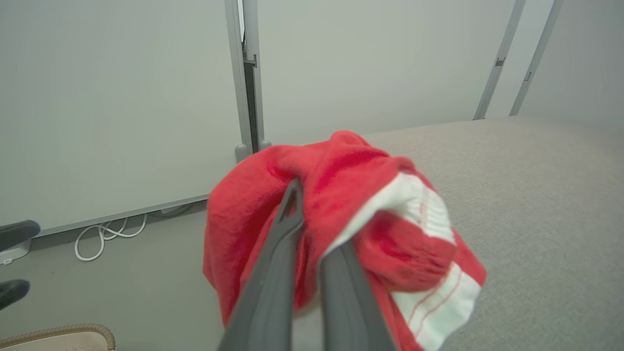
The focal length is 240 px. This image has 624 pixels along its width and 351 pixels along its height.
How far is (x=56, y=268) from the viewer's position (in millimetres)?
637

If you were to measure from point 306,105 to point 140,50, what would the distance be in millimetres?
469

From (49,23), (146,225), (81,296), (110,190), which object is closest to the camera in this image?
(49,23)

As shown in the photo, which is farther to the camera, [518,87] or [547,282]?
[518,87]

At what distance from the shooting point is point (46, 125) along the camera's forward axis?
1.788 ft

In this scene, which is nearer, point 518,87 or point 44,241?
point 44,241

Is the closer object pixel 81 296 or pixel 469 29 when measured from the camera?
pixel 81 296

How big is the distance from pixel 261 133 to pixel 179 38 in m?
0.333

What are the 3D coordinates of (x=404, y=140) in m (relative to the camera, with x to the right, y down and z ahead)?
(0.194, -0.069, 0.491)

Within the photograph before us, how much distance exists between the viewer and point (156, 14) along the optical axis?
53.4 cm

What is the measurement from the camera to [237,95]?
27.52 inches

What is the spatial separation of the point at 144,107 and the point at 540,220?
0.830 meters

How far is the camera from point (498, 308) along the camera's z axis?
0.203 metres

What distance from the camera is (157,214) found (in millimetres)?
840

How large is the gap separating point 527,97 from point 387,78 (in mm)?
695

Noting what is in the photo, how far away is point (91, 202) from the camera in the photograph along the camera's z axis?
673 millimetres

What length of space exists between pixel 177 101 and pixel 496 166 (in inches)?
29.18

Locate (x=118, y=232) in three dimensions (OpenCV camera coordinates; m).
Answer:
(-0.616, 0.192, 0.750)

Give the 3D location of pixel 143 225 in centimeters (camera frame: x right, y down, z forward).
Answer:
(-55.9, 17.6, 78.6)

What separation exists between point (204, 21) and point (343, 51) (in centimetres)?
41.1

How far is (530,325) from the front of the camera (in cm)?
19.1

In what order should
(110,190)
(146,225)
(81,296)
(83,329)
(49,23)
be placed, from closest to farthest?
(83,329)
(49,23)
(81,296)
(110,190)
(146,225)

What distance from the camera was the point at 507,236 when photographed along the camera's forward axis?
26.7 cm
